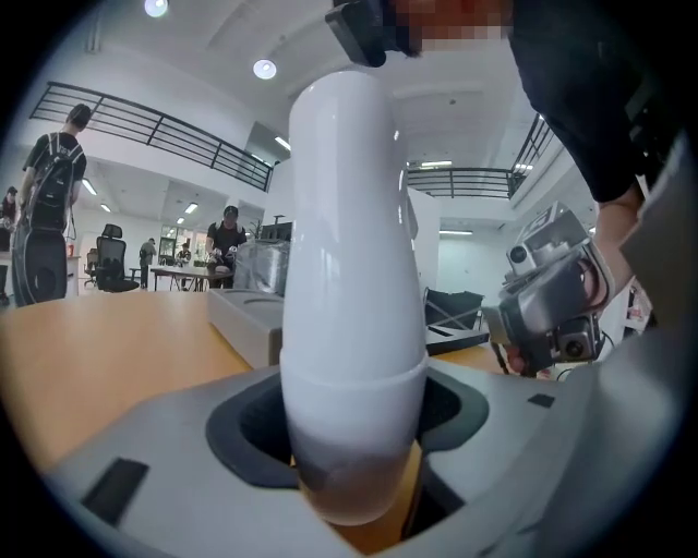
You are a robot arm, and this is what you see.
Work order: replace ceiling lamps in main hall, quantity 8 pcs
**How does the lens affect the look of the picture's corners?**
The wide fisheye view leaves the corners dark and bends the scene around the edges.

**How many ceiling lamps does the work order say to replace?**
The work order says to replace 8 pcs.

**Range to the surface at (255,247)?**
roughly 65.2 inches

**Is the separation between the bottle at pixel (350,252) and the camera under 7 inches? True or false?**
true

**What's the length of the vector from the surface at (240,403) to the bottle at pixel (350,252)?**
roughly 8.1 inches

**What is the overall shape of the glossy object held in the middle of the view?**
It is a tall, rounded cylinder with a slight curve in its sides.

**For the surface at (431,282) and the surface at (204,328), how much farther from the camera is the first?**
roughly 99.2 inches

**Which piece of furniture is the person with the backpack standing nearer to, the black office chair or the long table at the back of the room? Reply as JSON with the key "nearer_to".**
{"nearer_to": "black office chair"}

